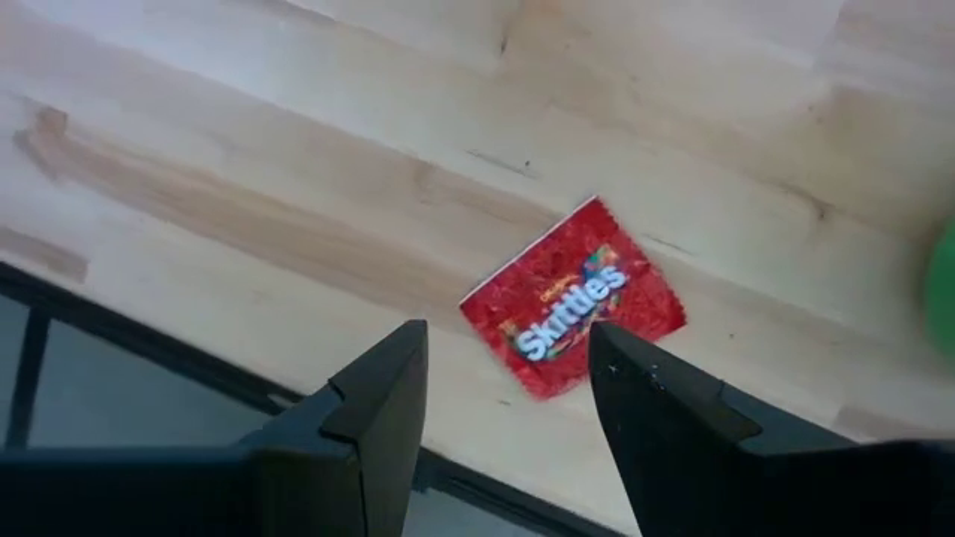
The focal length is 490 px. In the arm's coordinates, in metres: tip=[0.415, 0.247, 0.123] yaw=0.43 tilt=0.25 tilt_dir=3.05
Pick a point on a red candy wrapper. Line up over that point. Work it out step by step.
Red candy wrapper: pixel (582, 278)
Going straight down, the gripper lands at: (555, 247)
Error right in the image ~ 0.013 m
Error up in the image ~ -0.014 m
Image right, in the arm's axes = (cos(yaw), sin(yaw)) = (cos(0.43), sin(0.43)) = (0.909, 0.417)
Image up, in the arm's axes = (-sin(yaw), cos(yaw)) = (-0.417, 0.909)
Move = error right * image right + error up * image up = 0.013 * (0.909, 0.417) + (-0.014) * (-0.417, 0.909) = (0.018, -0.007) m
New position = tip + move = (0.415, 0.247) + (0.018, -0.007) = (0.433, 0.240) m
Length of the move = sqrt(0.018**2 + (-0.007)**2) = 0.019 m
Already lined up (within 0.02 m)? 0.019 < 0.02, so yes
